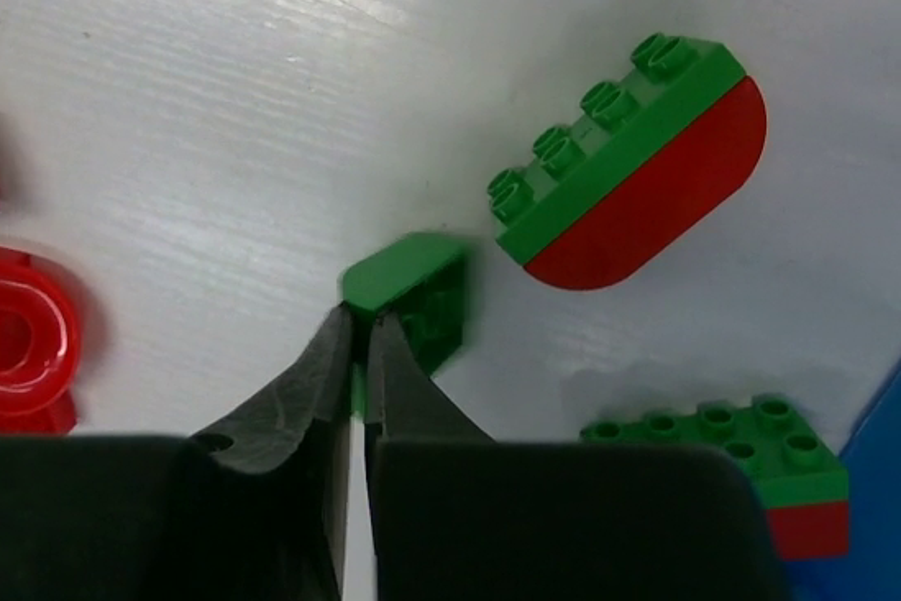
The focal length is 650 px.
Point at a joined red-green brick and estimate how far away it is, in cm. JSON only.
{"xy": [632, 115], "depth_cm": 14.0}
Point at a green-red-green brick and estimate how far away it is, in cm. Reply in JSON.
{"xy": [767, 439], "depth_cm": 18.1}
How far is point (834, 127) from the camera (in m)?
0.17
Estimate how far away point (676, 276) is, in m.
0.18
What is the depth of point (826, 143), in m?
0.17
